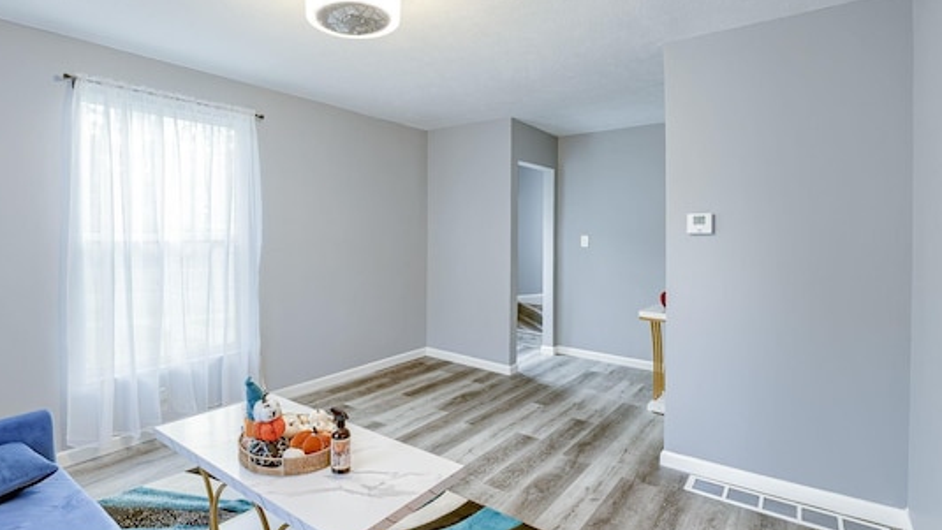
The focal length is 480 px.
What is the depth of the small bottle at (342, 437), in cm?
165.2
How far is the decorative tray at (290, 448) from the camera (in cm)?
166.7
